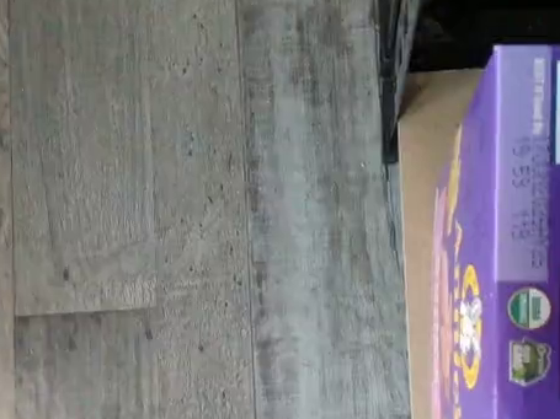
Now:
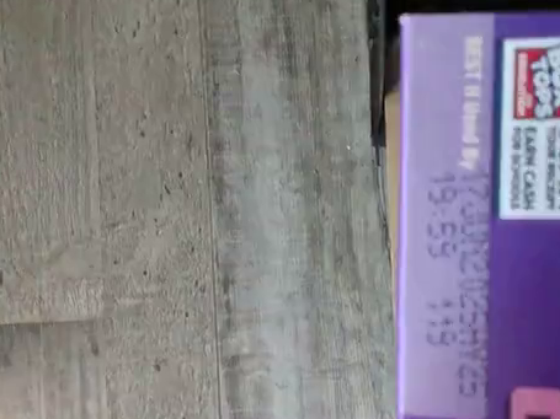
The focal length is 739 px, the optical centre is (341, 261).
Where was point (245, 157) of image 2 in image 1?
[276, 173]
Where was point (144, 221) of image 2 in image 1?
[191, 226]
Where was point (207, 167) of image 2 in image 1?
[244, 181]
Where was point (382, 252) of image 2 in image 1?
[391, 252]
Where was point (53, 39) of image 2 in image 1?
[115, 74]
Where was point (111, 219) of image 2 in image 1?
[162, 224]
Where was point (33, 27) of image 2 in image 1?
[98, 64]
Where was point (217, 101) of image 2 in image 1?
[253, 126]
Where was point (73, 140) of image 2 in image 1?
[131, 158]
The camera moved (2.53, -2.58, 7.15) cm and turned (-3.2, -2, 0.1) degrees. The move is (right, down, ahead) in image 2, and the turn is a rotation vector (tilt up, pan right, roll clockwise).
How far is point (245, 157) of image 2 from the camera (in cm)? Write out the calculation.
Match in image 1: (276, 173)
Lens distortion: small
Corrected for the turn = (276, 173) rotated by (3.2, 2, -0.1) degrees = (301, 131)
Disparity in x = 301 - 245 = 56 px
Pixels from centre = 301 - 341 = -40 px
Depth = (focal length · move right - pixels from centre · move ahead) / disparity = (739 · 2.53 - (-40) · 7.15) / 56 = (1869.67 - (-286)) / 56 = 2155.67 / 56 = 38.5 cm
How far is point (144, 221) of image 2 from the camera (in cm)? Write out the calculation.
Match in image 1: (191, 226)
Lens distortion: small
Corrected for the turn = (191, 226) rotated by (3.2, 2, -0.1) degrees = (217, 185)
Disparity in x = 217 - 144 = 73 px
Pixels from centre = 217 - 341 = -124 px
Depth = (focal length · move right - pixels from centre · move ahead) / disparity = (739 · 2.53 - (-124) · 7.15) / 73 = (1869.67 - (-886.6)) / 73 = 2756.27 / 73 = 37.8 cm
